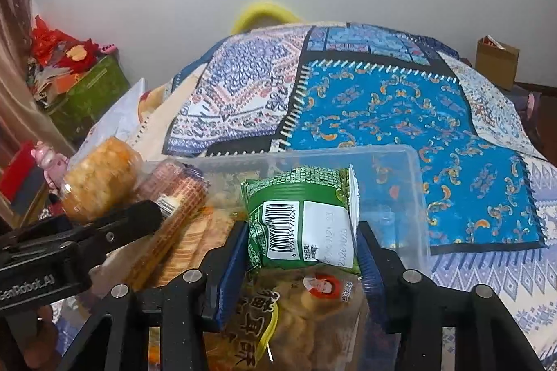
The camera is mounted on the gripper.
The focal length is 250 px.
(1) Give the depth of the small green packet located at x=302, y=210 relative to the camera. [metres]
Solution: Depth: 0.103 m.
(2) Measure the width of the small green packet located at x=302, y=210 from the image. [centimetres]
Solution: Looks like 4.8 cm.
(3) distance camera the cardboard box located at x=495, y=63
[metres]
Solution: About 0.754 m from the camera.
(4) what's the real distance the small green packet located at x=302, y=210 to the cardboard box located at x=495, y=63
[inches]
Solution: 45.1 in or so.
